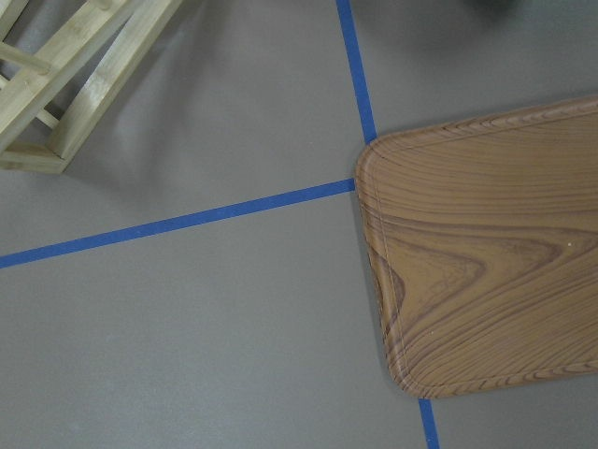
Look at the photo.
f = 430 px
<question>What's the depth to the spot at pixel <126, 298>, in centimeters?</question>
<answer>37.0 centimeters</answer>
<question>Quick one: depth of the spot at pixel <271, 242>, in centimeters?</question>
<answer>35.9 centimeters</answer>
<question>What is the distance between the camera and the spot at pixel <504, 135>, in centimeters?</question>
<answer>33.0 centimeters</answer>
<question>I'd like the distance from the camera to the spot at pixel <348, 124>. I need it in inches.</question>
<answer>13.7 inches</answer>
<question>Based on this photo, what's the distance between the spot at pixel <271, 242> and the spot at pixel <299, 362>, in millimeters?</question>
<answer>104 millimeters</answer>
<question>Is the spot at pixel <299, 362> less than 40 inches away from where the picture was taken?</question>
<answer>Yes</answer>
